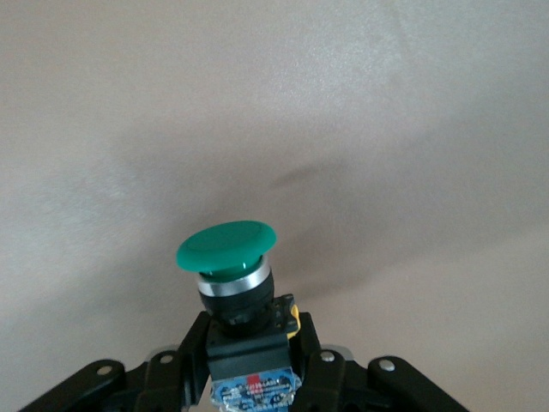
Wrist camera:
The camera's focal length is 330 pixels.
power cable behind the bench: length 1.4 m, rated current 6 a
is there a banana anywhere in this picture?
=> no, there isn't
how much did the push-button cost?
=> can't tell from the photo
What distance is the spot at (329, 55) from the camera at? Reply in plain English.
=> Somewhere near 16.9 cm.
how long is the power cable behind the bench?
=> the power cable behind the bench is 1.4 m long.
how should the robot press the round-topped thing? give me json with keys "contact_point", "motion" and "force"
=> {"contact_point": "centre of the cap", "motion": "straight along the button's axis, then release", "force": "gentle, increasing until it moves"}
